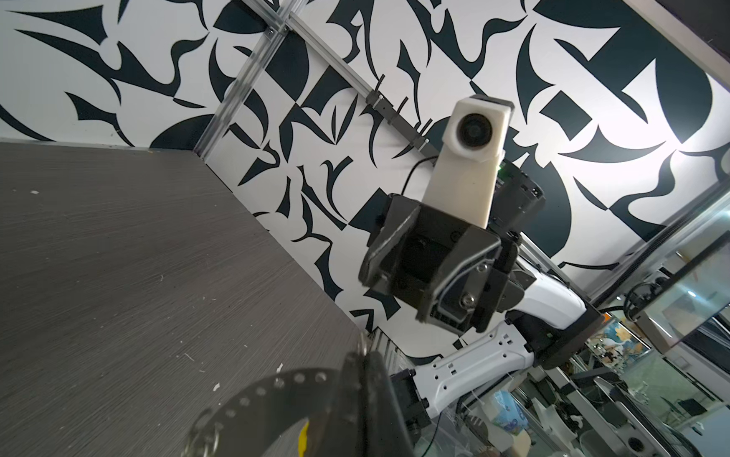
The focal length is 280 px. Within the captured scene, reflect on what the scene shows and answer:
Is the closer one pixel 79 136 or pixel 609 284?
pixel 79 136

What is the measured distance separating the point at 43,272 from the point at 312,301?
0.47 metres

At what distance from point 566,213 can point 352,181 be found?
53.4cm

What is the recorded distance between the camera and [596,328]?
1.390 feet

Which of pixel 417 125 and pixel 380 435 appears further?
pixel 417 125

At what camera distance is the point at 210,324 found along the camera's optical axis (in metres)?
0.47

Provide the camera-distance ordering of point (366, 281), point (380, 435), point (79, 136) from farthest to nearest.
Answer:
point (79, 136) > point (366, 281) > point (380, 435)

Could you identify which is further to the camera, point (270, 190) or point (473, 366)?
point (270, 190)

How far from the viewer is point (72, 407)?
11.89 inches

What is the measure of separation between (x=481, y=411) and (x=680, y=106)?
0.81 meters

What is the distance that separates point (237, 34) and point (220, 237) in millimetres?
471

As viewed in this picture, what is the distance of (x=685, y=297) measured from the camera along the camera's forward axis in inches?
22.10

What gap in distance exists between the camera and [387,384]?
8.1 cm

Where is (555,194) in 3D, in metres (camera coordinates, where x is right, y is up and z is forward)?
(0.455, 0.077, 0.672)

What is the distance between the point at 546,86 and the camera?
634mm

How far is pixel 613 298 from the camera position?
2.138 feet

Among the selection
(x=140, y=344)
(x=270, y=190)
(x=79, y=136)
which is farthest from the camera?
(x=270, y=190)

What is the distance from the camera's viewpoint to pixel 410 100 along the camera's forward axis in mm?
701

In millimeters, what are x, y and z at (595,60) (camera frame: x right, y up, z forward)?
(511, 349, 605)

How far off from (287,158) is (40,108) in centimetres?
47.8

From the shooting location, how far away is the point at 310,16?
0.71 m

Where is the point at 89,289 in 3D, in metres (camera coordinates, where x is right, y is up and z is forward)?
(-0.376, -0.076, 0.383)

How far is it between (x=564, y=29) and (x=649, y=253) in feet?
1.65
